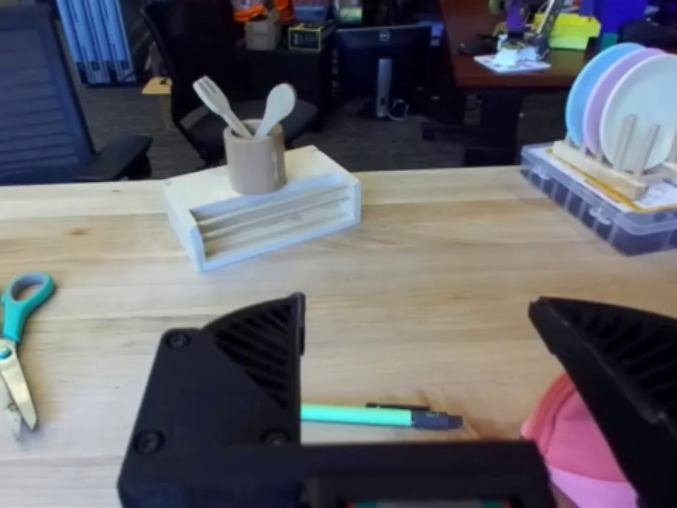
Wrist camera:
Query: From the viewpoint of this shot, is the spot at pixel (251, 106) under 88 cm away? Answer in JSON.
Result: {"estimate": false}
